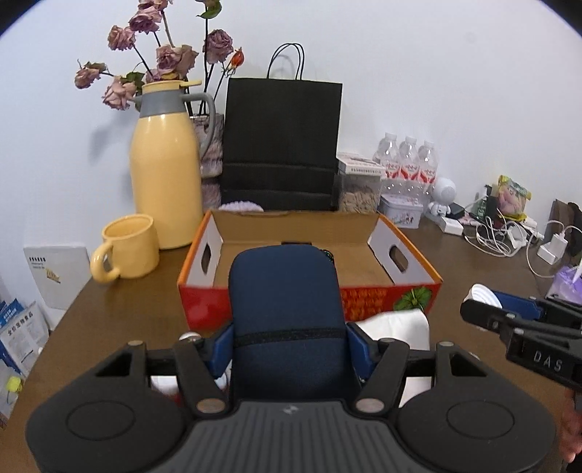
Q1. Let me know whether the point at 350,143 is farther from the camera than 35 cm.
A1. yes

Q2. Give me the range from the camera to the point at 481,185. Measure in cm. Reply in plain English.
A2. From the lens, the point at 481,185 is about 71.8 cm away.

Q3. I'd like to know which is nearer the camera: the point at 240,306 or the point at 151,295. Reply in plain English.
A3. Between the point at 151,295 and the point at 240,306, the nearer to the camera turns out to be the point at 240,306.

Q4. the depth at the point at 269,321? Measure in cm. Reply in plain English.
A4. The point at 269,321 is at a depth of 13.3 cm.

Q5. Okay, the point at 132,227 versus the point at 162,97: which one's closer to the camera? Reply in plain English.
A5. Of the point at 132,227 and the point at 162,97, the camera is closer to the point at 162,97.

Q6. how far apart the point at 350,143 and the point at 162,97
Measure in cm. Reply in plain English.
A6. The direct distance between the point at 350,143 and the point at 162,97 works out to 48.0 cm.

